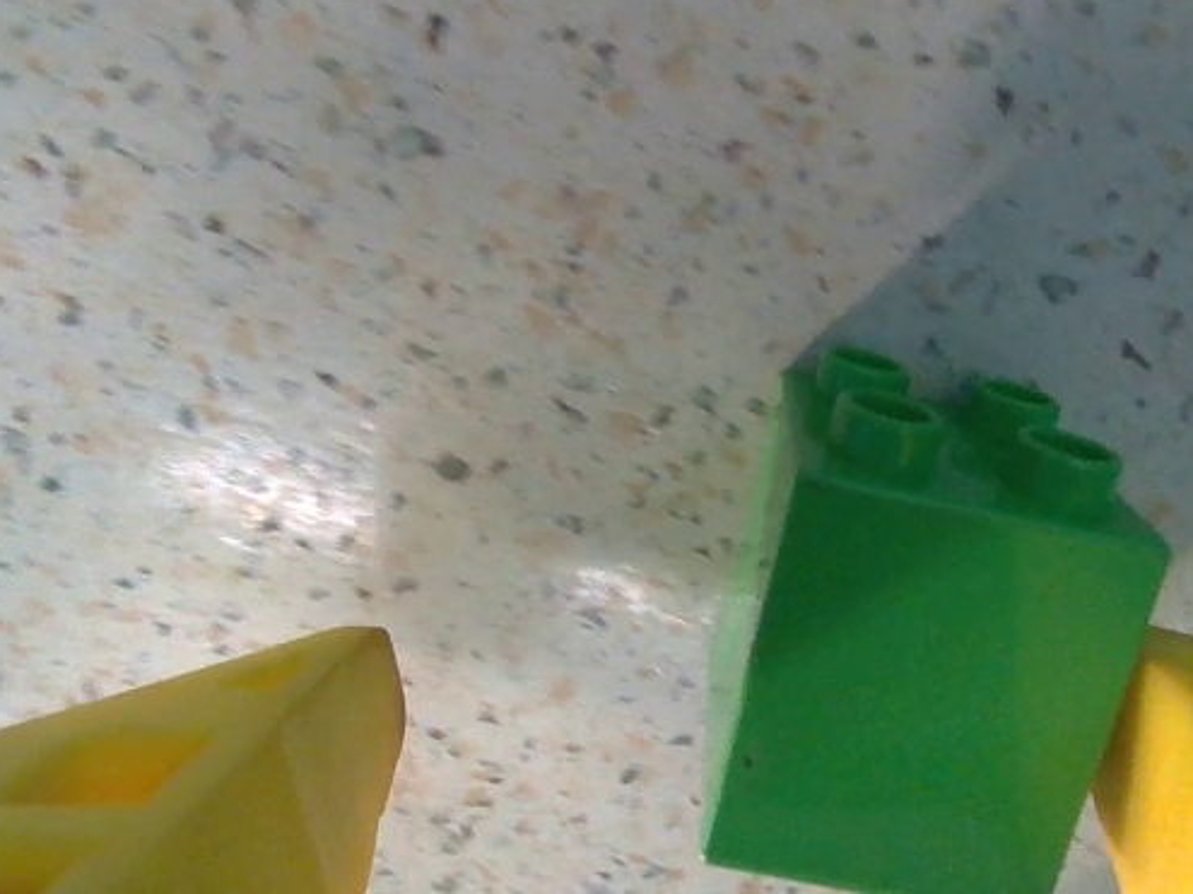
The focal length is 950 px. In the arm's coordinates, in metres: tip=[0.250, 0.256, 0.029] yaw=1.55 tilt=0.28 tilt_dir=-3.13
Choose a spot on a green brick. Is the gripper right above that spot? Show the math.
Green brick: pixel (926, 663)
Where the gripper would land: (738, 675)
Gap right in the image ≈ 0.016 m
Gap up in the image ≈ 0.009 m
Image right, in the arm's axes = (cos(yaw), sin(yaw)) = (cos(1.55), sin(1.55)) = (0.021, 1.000)
Image up, in the arm's axes = (-sin(yaw), cos(yaw)) = (-1.000, 0.021)
Move = gap right × image right + gap up × image up = 0.016 × (0.021, 1.000) + 0.009 × (-1.000, 0.021) = (-0.009, 0.016) m
New position = tip + move = (0.250, 0.256) + (-0.009, 0.016) = (0.241, 0.272) m
Distance to move = √((-0.009)² + 0.016²) = 0.018 m
Lined up (within 0.02 m)? 0.018 < 0.02, so yes
